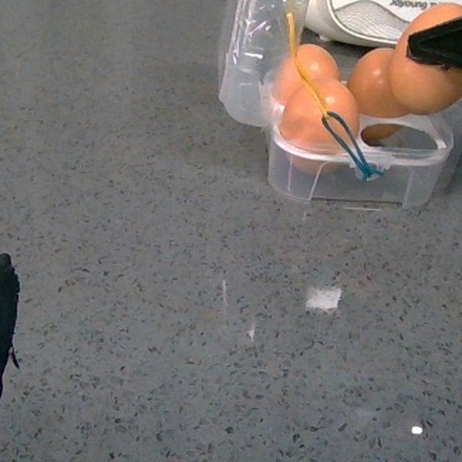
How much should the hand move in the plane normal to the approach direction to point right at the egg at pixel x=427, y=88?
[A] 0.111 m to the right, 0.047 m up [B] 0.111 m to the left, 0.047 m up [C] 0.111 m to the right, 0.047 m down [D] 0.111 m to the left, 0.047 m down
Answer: [C]
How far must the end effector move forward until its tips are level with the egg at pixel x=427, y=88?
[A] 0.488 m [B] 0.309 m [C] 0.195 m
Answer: [C]
